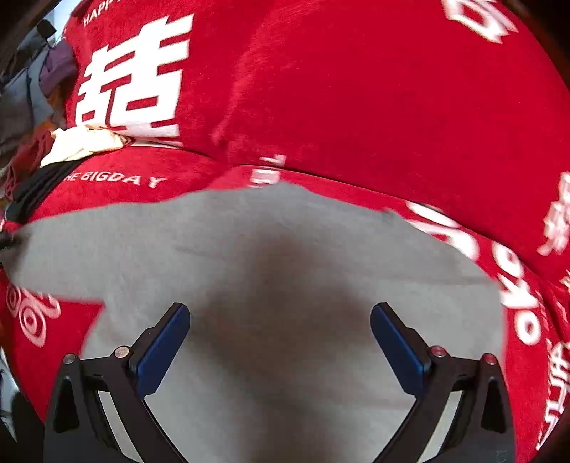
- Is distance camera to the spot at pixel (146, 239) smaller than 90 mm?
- no
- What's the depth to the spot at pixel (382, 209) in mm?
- roughly 257 mm
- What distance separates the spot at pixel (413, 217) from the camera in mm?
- roughly 259 mm
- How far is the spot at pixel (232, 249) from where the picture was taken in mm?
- roughly 210 mm
